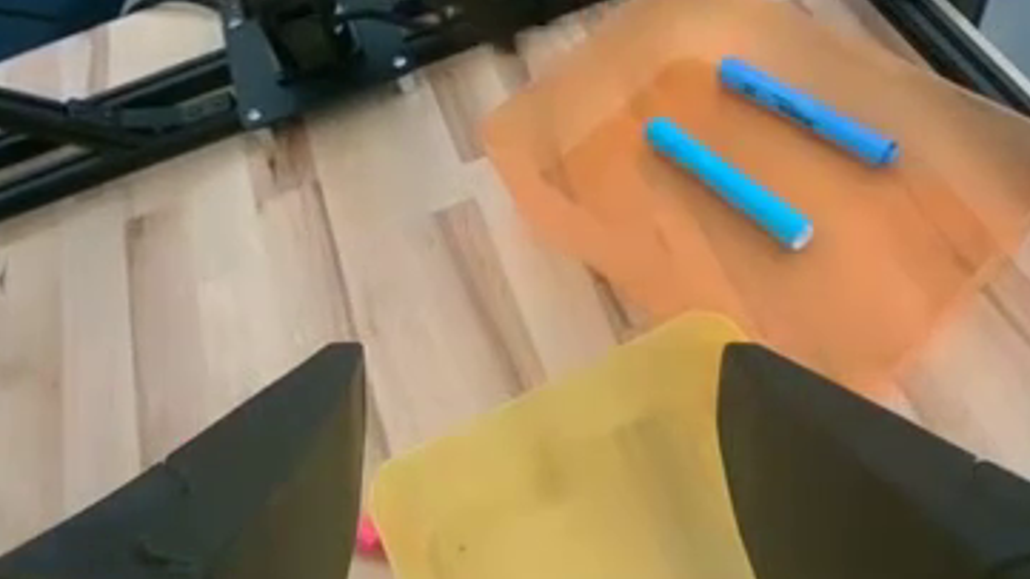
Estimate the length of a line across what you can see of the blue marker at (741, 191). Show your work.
Physical size ≈ 12.0 cm
Opposite edges: (649, 122), (807, 241)
Size in the image = √((807 − 649)² + (241 − 122)²) = 198 px
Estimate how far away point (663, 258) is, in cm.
52.8
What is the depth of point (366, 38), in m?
0.653
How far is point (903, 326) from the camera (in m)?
0.473
